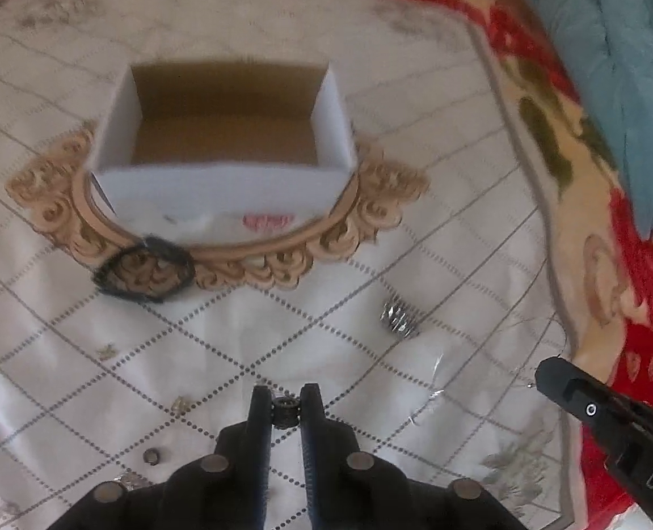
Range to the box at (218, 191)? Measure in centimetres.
It's 23.0 cm away.
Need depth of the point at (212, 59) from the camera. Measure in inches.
That's 9.3 in.
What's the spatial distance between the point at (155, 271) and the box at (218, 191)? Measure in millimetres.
Around 80 mm, point to point.
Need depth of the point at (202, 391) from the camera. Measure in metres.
The camera is 0.225 m from the point at (202, 391).
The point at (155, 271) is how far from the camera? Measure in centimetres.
Its depth is about 24.2 cm.
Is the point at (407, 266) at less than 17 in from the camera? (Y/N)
Y.
